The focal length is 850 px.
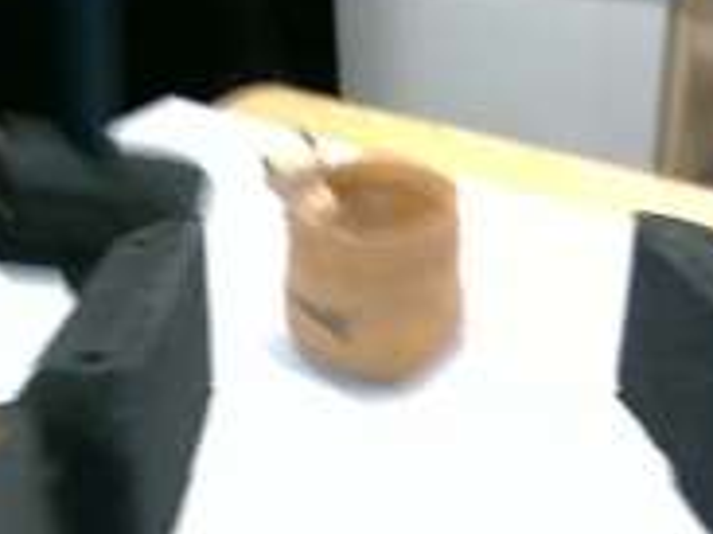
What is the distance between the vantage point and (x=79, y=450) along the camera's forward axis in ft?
0.24

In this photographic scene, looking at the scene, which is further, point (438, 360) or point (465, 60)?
point (465, 60)

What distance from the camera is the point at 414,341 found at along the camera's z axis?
0.35m

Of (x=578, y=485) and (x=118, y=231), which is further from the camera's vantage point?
(x=578, y=485)

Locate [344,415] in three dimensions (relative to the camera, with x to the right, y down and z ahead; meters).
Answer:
(-0.005, 0.061, 0.356)

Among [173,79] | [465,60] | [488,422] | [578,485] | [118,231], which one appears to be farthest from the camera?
[465,60]

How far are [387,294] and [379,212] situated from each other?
0.07 meters

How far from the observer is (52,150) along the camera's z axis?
0.17 metres

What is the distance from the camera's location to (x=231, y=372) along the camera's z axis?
15.20 inches

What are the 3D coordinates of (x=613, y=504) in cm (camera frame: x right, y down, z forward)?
(9.1, 8.4, 30.7)

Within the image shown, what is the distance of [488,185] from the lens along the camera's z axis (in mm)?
552

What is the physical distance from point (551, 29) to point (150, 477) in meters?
1.57

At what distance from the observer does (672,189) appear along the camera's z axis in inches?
20.87

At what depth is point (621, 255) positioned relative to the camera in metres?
0.44

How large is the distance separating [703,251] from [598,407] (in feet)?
0.88

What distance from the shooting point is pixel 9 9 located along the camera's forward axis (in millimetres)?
1158

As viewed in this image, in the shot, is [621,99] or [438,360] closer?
[438,360]

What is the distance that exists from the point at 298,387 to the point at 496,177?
0.25 metres

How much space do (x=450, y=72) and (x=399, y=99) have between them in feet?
0.47

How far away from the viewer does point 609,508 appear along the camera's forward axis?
30.6cm

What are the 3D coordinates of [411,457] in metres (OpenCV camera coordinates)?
(0.021, 0.074, 0.333)

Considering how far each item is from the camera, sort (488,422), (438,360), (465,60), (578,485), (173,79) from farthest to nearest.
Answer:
(465,60), (173,79), (438,360), (488,422), (578,485)

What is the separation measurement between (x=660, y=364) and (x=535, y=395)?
26.8 centimetres
